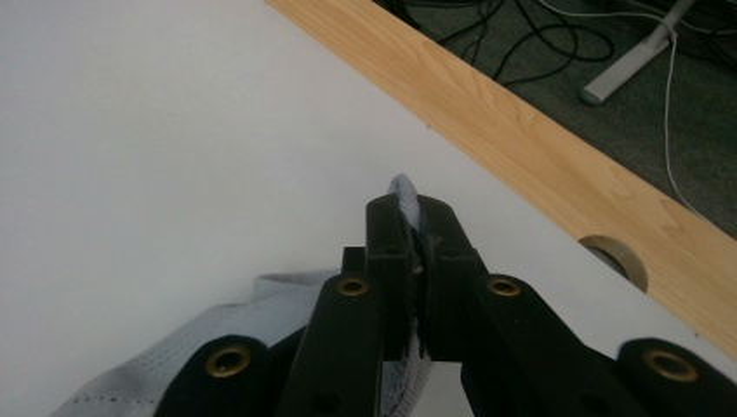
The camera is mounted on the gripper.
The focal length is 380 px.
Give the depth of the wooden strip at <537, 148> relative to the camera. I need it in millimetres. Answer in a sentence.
That's 298 mm.
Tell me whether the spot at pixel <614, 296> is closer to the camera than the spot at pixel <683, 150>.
Yes.
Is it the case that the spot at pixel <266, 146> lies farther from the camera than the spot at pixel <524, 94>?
No.
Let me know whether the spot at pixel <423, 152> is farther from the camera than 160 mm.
Yes.
